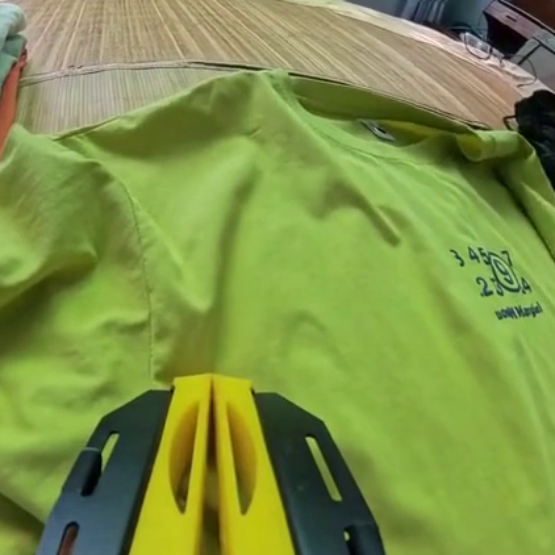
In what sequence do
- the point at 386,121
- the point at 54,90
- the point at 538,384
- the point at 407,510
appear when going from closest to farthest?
the point at 407,510 < the point at 538,384 < the point at 54,90 < the point at 386,121

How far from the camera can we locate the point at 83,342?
147mm

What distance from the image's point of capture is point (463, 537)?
0.14m

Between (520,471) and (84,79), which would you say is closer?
(520,471)

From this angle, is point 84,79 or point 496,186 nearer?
point 84,79

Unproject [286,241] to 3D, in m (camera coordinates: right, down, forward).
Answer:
(0.005, -0.022, 0.228)

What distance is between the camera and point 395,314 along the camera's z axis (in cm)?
21.0

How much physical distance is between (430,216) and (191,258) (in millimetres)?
203

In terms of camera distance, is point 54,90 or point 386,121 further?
point 386,121

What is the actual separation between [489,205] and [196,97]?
0.930 feet

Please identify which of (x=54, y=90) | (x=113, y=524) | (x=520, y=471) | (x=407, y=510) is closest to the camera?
(x=113, y=524)

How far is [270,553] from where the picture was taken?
0.06 meters

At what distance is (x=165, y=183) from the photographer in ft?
0.76

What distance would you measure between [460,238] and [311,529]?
0.28 metres

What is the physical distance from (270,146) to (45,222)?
17.2 centimetres

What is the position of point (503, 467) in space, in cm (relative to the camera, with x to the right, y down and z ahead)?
(13.0, 9.3, 16.9)

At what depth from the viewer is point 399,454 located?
156mm

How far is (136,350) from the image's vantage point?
153 mm

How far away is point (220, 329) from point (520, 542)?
0.653 ft

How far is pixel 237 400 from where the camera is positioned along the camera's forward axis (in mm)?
106

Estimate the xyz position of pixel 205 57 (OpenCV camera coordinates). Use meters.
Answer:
(-0.069, -0.258, 0.397)

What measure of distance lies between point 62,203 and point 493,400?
259 millimetres

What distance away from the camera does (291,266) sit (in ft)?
0.71
